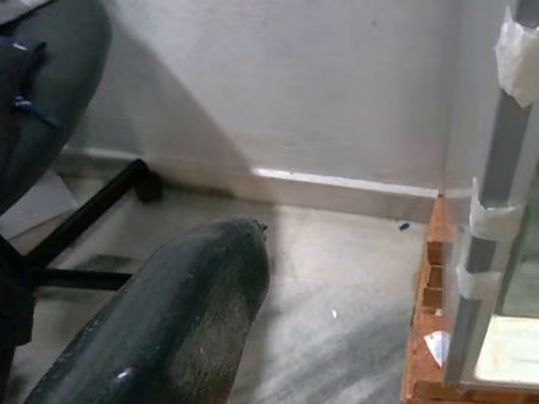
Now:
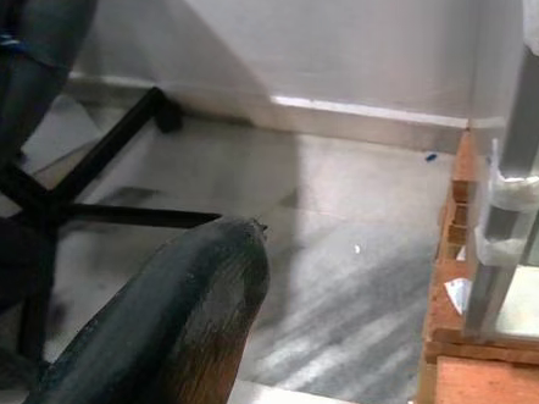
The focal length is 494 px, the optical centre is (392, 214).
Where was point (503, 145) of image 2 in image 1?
[482, 177]
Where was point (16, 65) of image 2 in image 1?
[25, 123]
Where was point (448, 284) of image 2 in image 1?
[427, 338]
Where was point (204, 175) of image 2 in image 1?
hidden
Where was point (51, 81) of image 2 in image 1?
[57, 139]
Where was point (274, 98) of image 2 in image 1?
[256, 170]
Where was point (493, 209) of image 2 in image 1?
[474, 240]
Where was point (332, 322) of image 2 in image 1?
[309, 387]
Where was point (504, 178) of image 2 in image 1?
[484, 208]
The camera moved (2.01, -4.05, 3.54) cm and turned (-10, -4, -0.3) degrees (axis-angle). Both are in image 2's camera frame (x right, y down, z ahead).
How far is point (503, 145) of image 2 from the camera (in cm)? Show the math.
Same point in image 1: (482, 177)
Lens distortion: small
Without the rotation = (482, 177) rotated by (10, 4, 0.3) degrees = (522, 87)
Disparity in y = 87 − 145 = -58 px
Pixels from centre = 87 − 214 = -127 px
Depth = (focal length × move down − pixels from centre × move ahead) / disparity = (494 × (-4.05) − (-127) × 3.54) / (-58) = (-2000.7 − (-449.58)) / (-58) = -1551.12 / (-58) = 26.7 cm
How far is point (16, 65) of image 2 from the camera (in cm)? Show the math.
Same point in image 1: (25, 123)
Lens distortion: small
Without the rotation = (25, 123) rotated by (10, 4, 0.3) degrees = (61, 35)
Disparity in x = 61 − 16 = 45 px
Pixels from centre = 61 − 392 = -331 px
Depth = (focal length × move right − pixels from centre × move ahead) / disparity = (494 × 2.01 − (-331) × 3.54) / 45 = (992.94 − (-1171.74)) / 45 = 2164.68 / 45 = 48.1 cm
